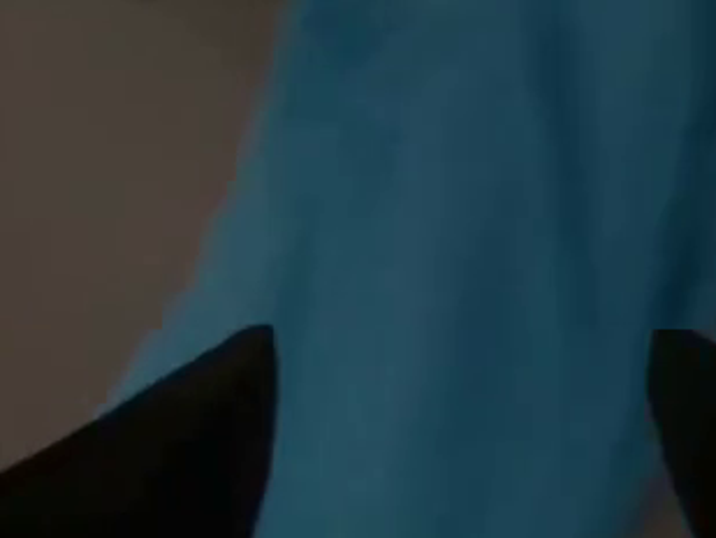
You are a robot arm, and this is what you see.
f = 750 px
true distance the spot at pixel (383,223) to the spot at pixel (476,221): 1.1 inches
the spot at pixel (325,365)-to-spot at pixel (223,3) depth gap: 1.3 inches
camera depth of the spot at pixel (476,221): 7.6 inches
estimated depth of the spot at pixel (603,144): 7.0 inches
